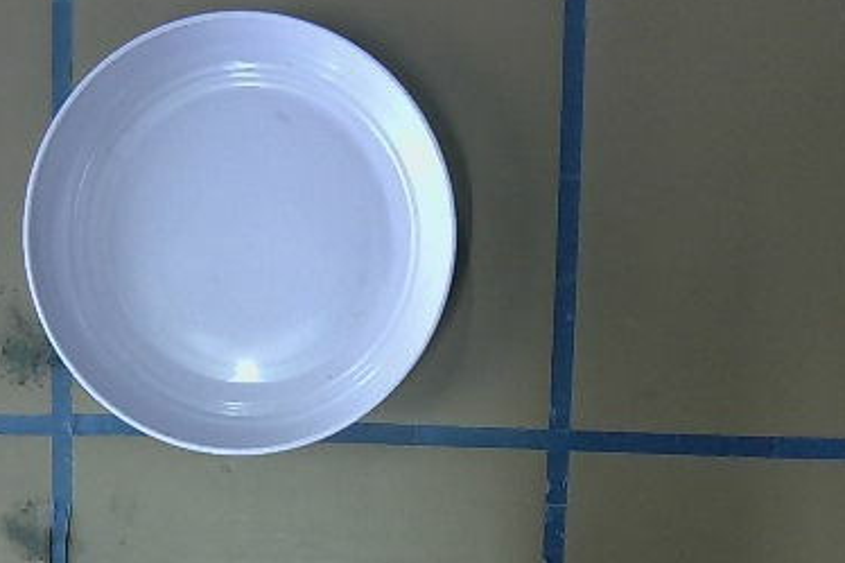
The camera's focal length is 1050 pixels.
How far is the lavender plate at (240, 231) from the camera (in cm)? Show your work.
True span ≈ 20.1 cm
Edges: (240, 12), (240, 455)
Span in the image = 455 - 12 = 443 px
Distance = focal length × true span / span in the image = 1050 × 20.1 / 443 = 47.6 cm
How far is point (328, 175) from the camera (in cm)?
49.2
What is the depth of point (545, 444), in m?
0.494
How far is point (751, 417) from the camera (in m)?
0.483
